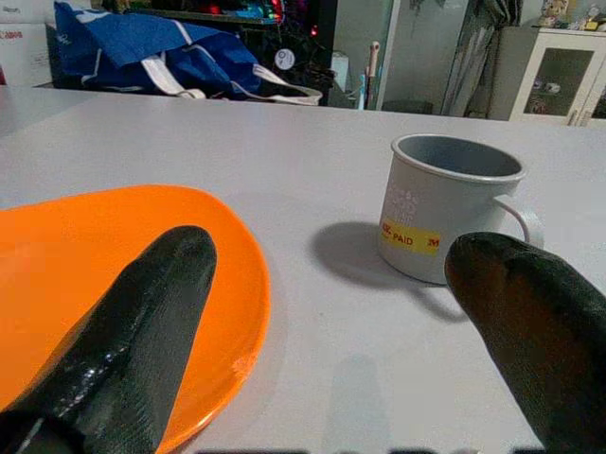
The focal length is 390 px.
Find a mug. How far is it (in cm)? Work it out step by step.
Location: (449, 218)
Endpoints: (383, 201), (539, 225)
Apparent size = √((539 − 383)² + (225 − 201)²) = 158 px
Physical size ≈ 9.1 cm
Distance = focal length × physical size / apparent size = 390 × 9.1 / 158 = 22.5 cm
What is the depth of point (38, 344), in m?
0.188
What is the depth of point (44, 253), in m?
0.240
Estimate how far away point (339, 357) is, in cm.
19.2
